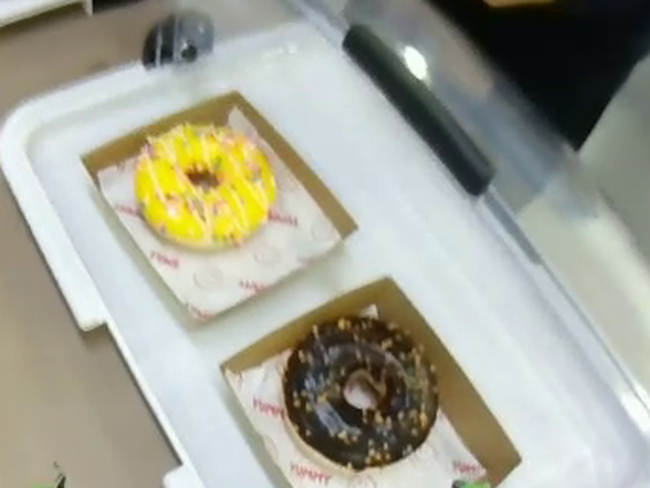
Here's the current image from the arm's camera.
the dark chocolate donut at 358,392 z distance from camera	0.39 m
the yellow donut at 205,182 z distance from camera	0.45 m
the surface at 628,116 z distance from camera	2.16 m
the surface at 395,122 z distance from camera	0.54 m
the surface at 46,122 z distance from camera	0.45 m
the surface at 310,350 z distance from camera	0.39 m
